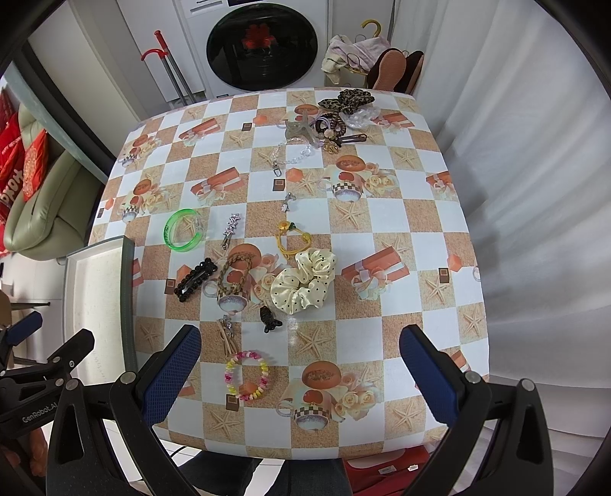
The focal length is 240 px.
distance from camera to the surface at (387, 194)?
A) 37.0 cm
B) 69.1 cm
A
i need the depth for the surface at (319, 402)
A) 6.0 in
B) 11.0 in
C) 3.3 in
B
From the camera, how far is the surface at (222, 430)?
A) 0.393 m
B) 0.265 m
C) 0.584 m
B
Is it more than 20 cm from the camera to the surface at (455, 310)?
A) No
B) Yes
B
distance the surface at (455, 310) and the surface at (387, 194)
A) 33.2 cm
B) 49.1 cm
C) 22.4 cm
C
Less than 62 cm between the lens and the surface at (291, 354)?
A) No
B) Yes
B
